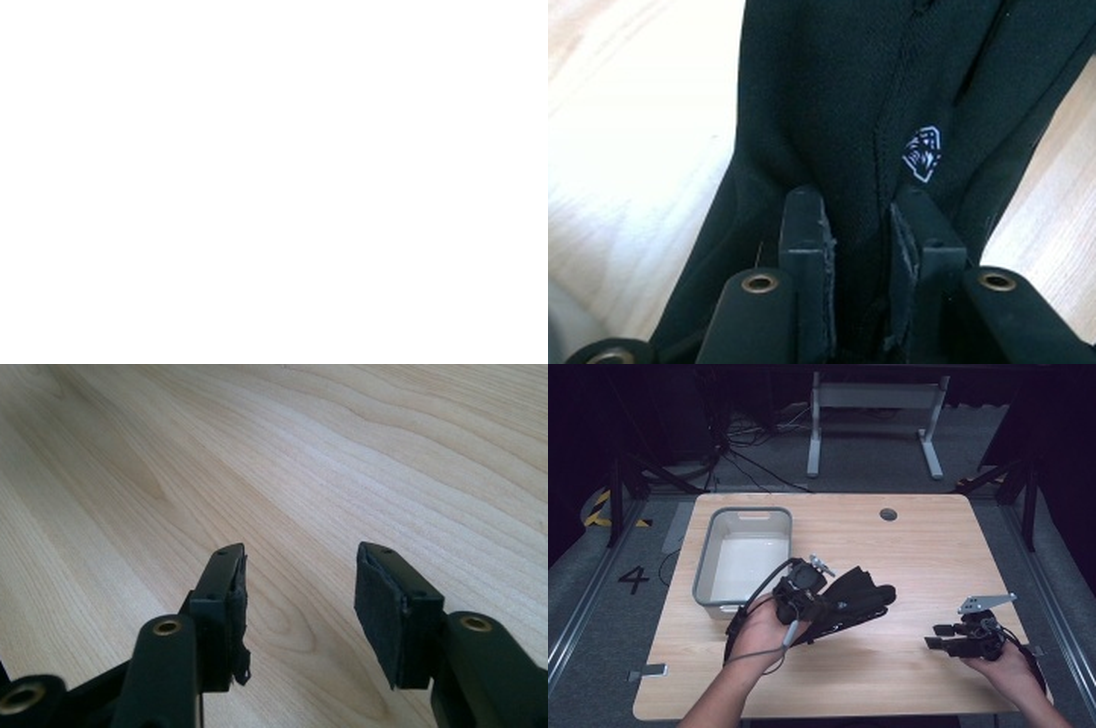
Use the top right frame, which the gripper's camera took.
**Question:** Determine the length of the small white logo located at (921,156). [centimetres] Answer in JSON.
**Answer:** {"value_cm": 1.4}

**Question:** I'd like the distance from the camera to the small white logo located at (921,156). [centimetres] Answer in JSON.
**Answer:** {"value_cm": 11.0}

